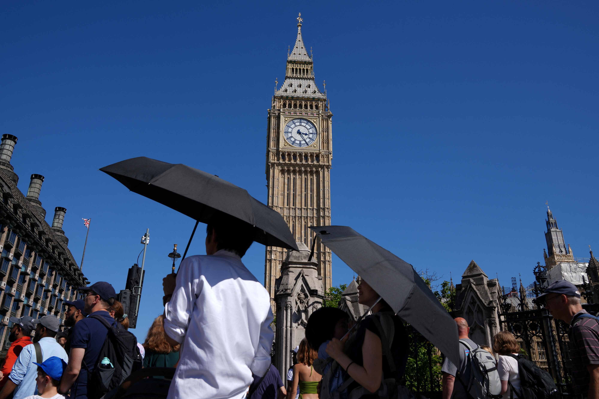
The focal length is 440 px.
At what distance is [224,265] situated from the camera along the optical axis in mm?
2453

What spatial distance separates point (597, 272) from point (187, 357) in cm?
4275

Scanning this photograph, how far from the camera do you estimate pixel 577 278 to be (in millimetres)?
62031

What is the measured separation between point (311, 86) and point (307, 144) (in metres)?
9.75

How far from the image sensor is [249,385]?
94.0 inches

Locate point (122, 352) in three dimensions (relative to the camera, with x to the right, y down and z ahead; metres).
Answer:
(-1.43, 1.24, 3.58)

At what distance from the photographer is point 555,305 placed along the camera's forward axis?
3.39 meters

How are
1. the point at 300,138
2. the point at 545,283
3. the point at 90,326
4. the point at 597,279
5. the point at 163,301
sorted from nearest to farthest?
the point at 163,301 → the point at 90,326 → the point at 545,283 → the point at 597,279 → the point at 300,138

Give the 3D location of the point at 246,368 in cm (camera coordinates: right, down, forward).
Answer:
(-28, 88, 230)

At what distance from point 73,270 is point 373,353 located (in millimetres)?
63470

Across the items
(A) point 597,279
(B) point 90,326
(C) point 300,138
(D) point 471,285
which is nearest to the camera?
(B) point 90,326

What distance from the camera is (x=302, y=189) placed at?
56375mm

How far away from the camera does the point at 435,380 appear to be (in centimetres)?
854

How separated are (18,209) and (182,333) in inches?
1708

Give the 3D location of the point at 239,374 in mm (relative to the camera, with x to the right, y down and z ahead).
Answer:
(-307, 894, 2250)

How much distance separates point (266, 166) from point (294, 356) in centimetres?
5403

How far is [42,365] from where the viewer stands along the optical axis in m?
3.79

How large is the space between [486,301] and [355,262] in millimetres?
3587

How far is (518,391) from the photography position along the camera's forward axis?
14.7ft

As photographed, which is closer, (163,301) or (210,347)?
(210,347)

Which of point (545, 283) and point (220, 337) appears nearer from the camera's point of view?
point (220, 337)

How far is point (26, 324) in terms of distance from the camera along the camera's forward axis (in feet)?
19.4

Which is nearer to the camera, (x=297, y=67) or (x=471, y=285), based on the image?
(x=471, y=285)
